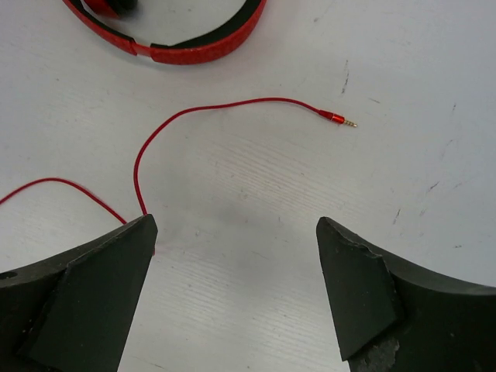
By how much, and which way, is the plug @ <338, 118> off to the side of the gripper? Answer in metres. right: 0.090
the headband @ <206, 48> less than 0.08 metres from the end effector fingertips Nope
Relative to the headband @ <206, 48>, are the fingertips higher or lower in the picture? Lower
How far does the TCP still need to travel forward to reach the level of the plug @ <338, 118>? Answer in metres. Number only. 0.152
